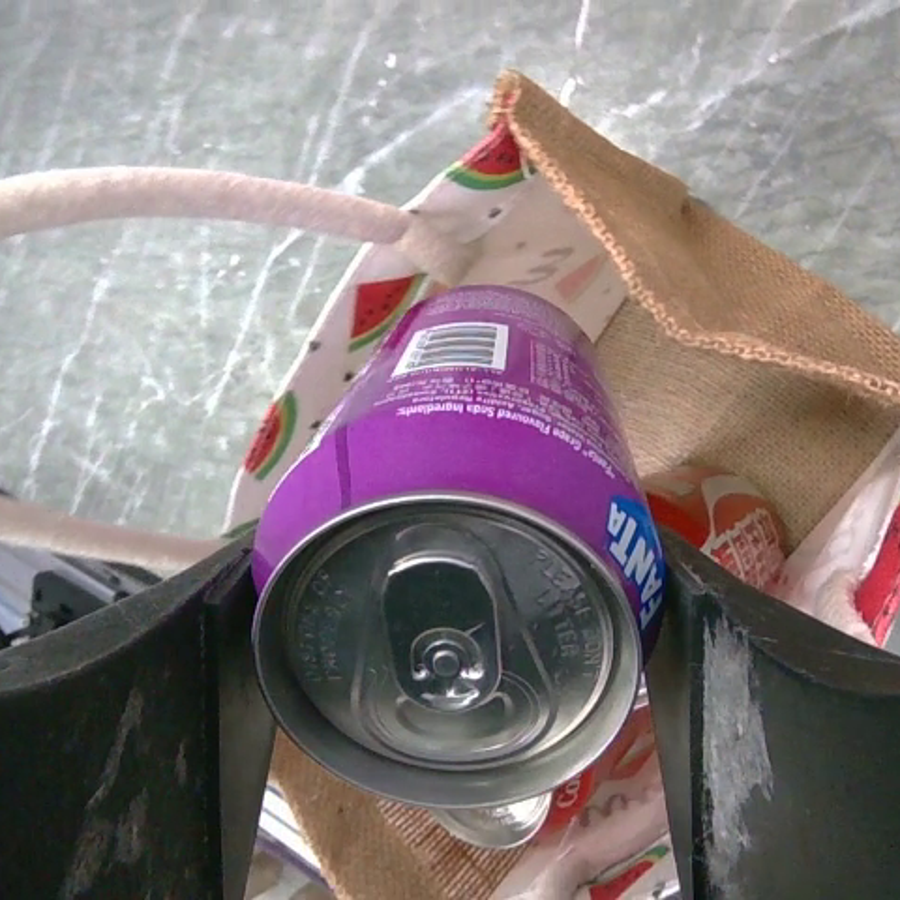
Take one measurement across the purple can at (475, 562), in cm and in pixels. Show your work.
Real size: about 6.0 cm
Opposite edges: (311, 443), (638, 680)
Size in pixels = sqrt((638 - 311)^2 + (680 - 443)^2) = 404 px
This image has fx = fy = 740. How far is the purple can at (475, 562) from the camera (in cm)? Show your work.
Distance = focal length * real size / size in pixels = 740 * 6.0 / 404 = 11.0 cm
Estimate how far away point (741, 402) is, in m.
0.288
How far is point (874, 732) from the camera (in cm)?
5.3
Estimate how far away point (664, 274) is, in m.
0.178
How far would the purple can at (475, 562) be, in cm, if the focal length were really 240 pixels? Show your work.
Distance = focal length * real size / size in pixels = 240 * 6.0 / 404 = 3.6 cm
